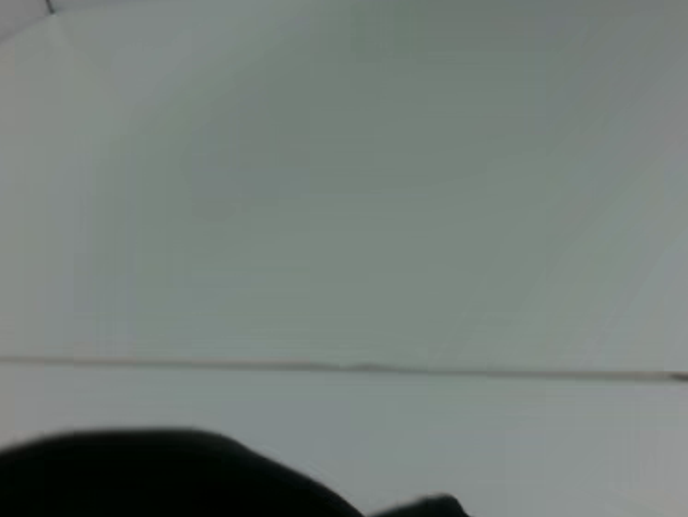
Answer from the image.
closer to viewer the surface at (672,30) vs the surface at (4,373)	The surface at (4,373).
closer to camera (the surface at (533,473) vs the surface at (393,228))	The surface at (533,473).
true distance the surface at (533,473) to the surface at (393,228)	19.1 cm.
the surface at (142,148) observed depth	69.8 cm.
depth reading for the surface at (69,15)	112.5 cm.
